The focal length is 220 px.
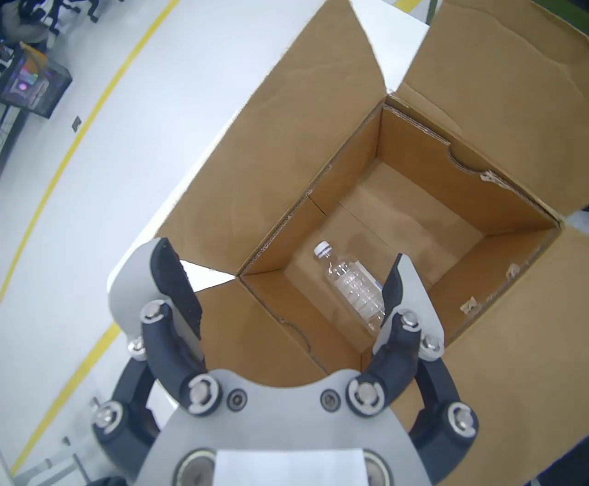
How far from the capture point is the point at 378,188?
1.308ft

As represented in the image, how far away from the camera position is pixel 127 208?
1.466m

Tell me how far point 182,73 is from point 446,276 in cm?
183.7

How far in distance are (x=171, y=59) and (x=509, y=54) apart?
1949 millimetres

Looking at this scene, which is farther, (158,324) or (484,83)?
(484,83)

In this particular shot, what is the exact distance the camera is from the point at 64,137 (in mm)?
1752

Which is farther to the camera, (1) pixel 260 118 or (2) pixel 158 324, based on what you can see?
(1) pixel 260 118

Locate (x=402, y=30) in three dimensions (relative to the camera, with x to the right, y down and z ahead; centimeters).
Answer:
(22.8, -42.1, 39.7)

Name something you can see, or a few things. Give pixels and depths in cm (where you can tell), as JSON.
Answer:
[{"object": "water bottle", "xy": [354, 287]}, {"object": "box", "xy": [414, 152], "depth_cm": 29.9}]

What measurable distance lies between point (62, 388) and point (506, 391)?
2.663 metres

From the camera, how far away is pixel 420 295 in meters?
0.098

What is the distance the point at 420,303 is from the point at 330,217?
1.121ft

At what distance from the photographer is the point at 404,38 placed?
15.60 inches

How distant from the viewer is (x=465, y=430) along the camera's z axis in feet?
0.198

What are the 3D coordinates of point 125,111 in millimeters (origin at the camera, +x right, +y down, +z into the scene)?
(-1182, -978, 1531)

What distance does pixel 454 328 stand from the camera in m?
0.231

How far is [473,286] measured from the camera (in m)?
0.259

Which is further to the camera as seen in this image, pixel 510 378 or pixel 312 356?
pixel 312 356
